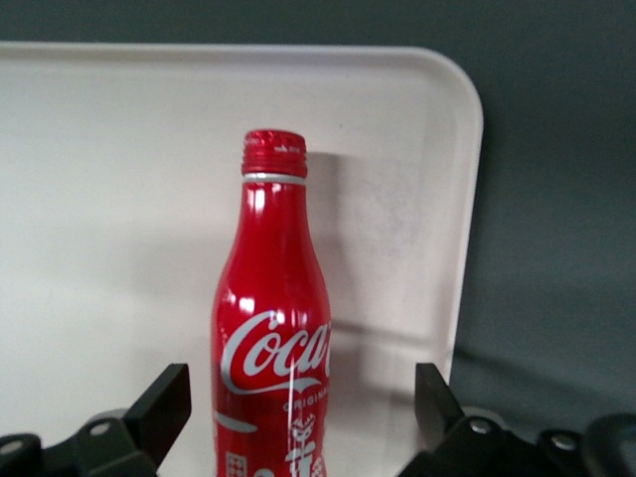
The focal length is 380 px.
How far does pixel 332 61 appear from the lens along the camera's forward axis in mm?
195

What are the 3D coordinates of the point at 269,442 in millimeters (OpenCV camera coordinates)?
(-20, 78, 146)

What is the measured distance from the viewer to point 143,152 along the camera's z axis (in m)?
0.220

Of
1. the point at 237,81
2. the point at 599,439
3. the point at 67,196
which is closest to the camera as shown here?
the point at 599,439

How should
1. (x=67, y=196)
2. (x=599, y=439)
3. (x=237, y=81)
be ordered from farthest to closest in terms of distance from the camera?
(x=67, y=196) → (x=237, y=81) → (x=599, y=439)

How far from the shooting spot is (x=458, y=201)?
187 millimetres

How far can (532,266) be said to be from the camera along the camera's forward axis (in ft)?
0.598

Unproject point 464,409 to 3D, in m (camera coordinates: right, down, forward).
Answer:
(0.041, 0.049, 0.109)

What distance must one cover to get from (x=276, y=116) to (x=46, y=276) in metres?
0.175

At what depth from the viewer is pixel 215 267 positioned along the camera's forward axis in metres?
0.213

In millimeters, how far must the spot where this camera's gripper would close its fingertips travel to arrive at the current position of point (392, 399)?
69

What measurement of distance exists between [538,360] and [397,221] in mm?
95

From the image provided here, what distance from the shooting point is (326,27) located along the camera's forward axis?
0.198 m

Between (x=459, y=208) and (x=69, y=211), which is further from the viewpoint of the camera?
(x=69, y=211)

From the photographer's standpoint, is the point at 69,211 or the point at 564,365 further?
the point at 69,211

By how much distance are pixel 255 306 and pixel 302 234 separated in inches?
1.39

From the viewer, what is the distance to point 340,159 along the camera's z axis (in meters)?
0.198

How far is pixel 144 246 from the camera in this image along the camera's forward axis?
22.1 centimetres

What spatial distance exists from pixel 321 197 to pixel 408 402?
0.115 metres

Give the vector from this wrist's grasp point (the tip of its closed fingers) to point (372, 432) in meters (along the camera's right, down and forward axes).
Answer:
(0.036, 0.048, 0.044)

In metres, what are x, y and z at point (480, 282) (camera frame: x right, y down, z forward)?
(0.078, 0.021, 0.187)

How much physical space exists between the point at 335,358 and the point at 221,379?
0.071m

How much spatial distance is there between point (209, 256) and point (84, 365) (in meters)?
0.108

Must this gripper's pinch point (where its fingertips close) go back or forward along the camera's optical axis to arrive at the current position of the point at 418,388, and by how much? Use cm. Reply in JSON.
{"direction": "back", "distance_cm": 2.3}

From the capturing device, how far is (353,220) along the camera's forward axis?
19.8 cm

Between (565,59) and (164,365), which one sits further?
(164,365)

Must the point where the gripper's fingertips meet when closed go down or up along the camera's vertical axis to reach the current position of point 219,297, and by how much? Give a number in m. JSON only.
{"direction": "up", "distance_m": 0.030}
